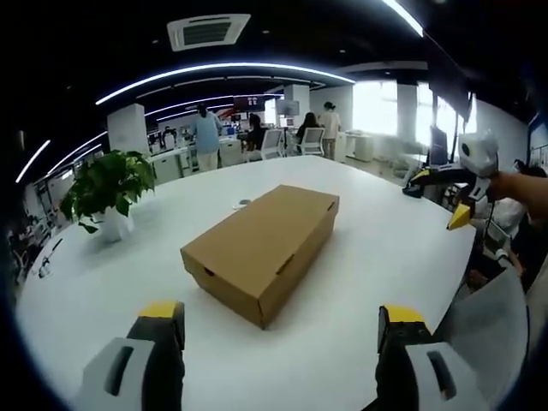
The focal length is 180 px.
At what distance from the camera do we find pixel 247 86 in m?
4.73

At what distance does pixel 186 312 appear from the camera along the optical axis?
0.805 feet

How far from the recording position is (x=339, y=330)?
0.22 m

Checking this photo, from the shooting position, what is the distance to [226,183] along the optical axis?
77.4cm

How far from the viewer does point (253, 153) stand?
8.610ft

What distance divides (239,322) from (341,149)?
421.7 centimetres

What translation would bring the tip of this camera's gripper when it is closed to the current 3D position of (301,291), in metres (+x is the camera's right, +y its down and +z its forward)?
(0.035, 0.065, 0.162)

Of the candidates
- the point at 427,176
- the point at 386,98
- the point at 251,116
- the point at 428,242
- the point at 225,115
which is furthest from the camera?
the point at 225,115

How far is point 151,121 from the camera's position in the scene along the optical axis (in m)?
4.32

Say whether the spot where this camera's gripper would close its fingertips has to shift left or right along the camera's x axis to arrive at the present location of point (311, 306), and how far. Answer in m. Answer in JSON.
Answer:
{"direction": "right", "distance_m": 0.048}

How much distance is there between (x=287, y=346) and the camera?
20.4cm

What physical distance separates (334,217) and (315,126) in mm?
2923

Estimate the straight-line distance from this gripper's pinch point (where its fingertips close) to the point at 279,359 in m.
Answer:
0.14

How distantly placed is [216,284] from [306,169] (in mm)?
802

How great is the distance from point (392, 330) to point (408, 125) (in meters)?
5.10

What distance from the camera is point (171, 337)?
2.37 inches

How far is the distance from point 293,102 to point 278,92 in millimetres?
2908

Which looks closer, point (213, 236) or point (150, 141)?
point (213, 236)

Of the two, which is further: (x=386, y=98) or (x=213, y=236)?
(x=386, y=98)

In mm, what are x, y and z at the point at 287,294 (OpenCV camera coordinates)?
(7, 109, 262)

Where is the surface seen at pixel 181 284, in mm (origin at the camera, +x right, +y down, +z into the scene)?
(-195, 120, 297)

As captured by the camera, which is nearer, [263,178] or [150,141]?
[263,178]

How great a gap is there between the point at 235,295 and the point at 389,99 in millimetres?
5492

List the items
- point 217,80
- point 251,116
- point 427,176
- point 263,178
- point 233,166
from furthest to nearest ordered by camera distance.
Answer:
point 217,80
point 251,116
point 233,166
point 263,178
point 427,176

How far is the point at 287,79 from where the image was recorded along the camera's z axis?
4.26 m

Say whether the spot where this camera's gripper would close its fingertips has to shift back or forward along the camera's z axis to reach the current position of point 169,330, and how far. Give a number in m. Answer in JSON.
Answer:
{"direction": "back", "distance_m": 0.060}

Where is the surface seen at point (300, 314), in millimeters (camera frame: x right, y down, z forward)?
(27, 139, 249)
